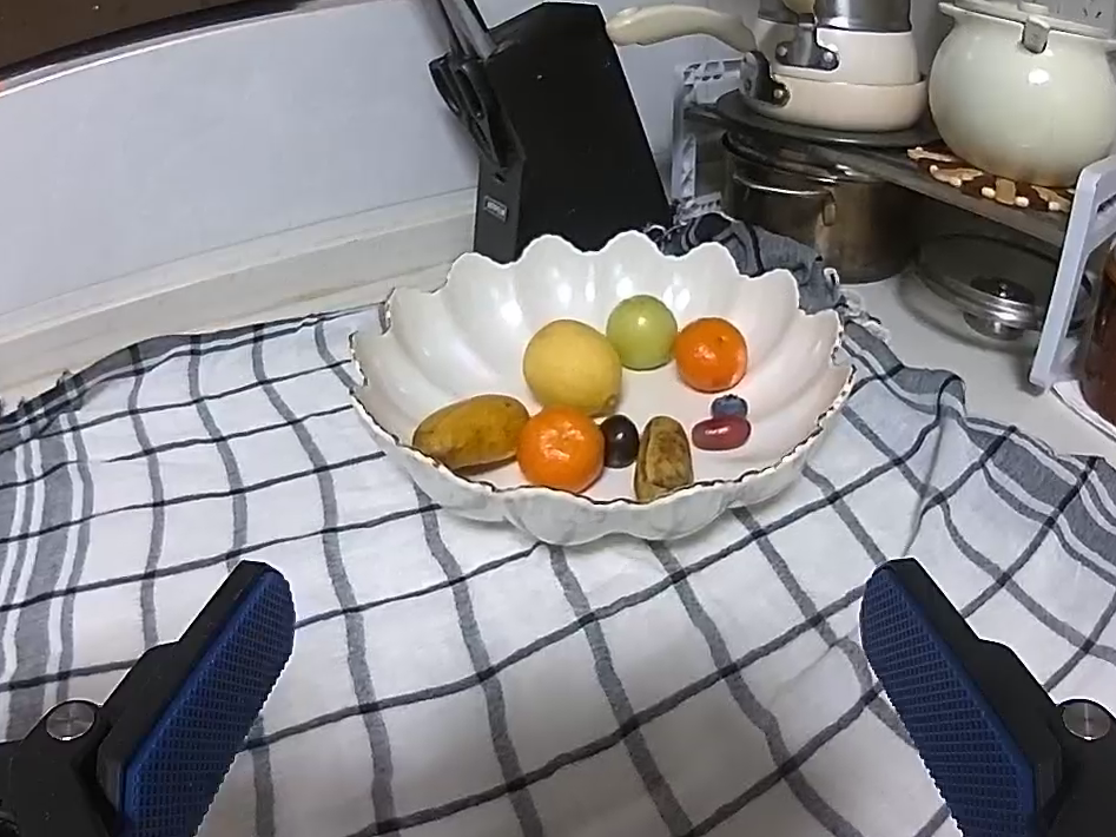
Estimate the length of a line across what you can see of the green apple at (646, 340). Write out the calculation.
Actual size ≈ 5.1 cm
Opposite edges: (626, 298), (660, 367)
Size in the image = sqrt((660 - 626)^2 + (367 - 298)^2) = 77 px
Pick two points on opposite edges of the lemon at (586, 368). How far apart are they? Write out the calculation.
Actual size ≈ 6.1 cm
Opposite edges: (522, 358), (623, 375)
Size in the image = sqrt((623 - 522)^2 + (375 - 358)^2) = 102 px
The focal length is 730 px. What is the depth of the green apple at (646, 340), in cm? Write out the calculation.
Distance = focal length * actual size / size in the image = 730 * 5.1 / 77 = 48.4 cm
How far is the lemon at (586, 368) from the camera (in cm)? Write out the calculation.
Distance = focal length * actual size / size in the image = 730 * 6.1 / 102 = 43.7 cm
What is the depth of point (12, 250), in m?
0.48
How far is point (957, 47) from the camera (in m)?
0.46
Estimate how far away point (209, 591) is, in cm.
33.5
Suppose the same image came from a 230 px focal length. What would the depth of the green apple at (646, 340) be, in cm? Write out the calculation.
Distance = focal length * actual size / size in the image = 230 * 5.1 / 77 = 15.2 cm
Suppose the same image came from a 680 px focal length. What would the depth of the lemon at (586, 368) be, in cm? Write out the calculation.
Distance = focal length * actual size / size in the image = 680 * 6.1 / 102 = 40.7 cm
